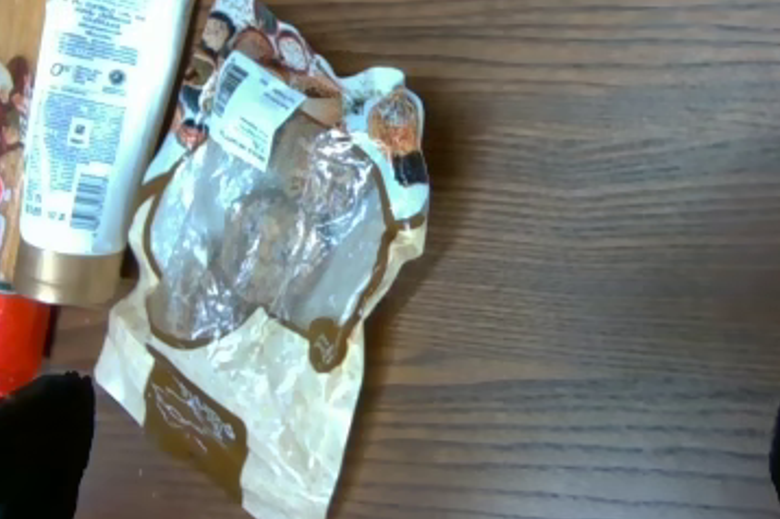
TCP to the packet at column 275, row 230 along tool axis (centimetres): 18.6
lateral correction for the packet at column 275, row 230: left
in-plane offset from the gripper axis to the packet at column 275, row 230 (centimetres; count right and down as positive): -6.5, 7.9
